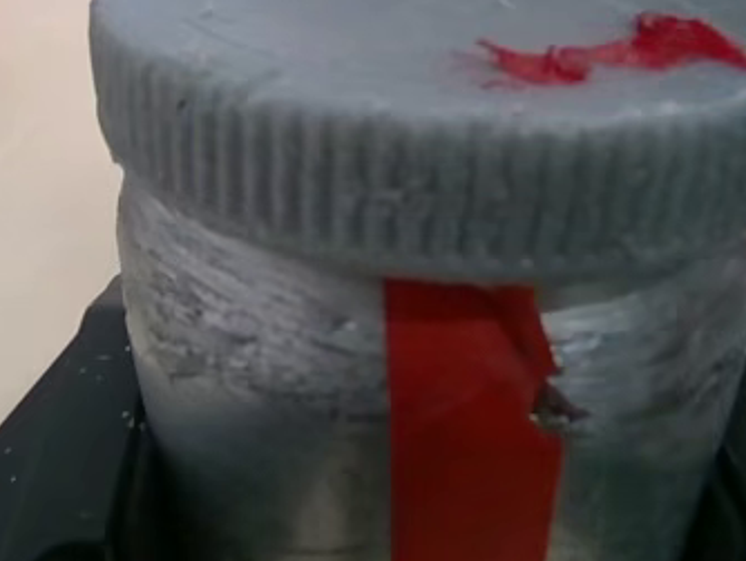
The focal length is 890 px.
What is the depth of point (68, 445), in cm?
6.3
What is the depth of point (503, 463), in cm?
5.6
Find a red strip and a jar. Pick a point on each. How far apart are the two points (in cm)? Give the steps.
Red strip: at (476, 468), depth: about 5.6 cm
Jar: at (470, 79), depth: about 5.3 cm
Difference across the image: about 2.4 cm
Depth difference = 5.6 - 5.3 = 0.3 cm
Total distance = sqrt(difference across the image^2 + depth difference^2) = sqrt(2.4^2 + 0.3^2) = 2.4 cm
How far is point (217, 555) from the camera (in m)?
0.065
